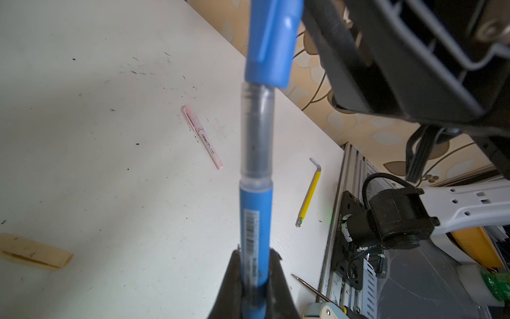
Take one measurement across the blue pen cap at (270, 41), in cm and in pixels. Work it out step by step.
Actual size ~ 1.2 cm
Edges: (249, 40), (295, 44)
Size in pixels = sqrt((295 - 249)**2 + (44 - 40)**2) = 46 px
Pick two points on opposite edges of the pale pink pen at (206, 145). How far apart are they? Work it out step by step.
Actual size ~ 13.7 cm
Edges: (184, 105), (220, 169)
Size in pixels = sqrt((220 - 184)**2 + (169 - 105)**2) = 73 px
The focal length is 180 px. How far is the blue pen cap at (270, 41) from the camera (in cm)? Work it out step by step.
Depth = focal length * actual size / size in pixels = 180 * 1.2 / 46 = 4.7 cm
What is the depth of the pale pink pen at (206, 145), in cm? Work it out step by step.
Depth = focal length * actual size / size in pixels = 180 * 13.7 / 73 = 33.8 cm
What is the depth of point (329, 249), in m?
0.352
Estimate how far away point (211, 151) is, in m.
0.324
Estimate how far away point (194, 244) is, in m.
0.246
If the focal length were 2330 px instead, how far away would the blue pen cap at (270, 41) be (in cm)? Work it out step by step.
Depth = focal length * actual size / size in pixels = 2330 * 1.2 / 46 = 60.8 cm
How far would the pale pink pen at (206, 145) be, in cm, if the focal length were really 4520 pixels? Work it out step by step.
Depth = focal length * actual size / size in pixels = 4520 * 13.7 / 73 = 848.3 cm
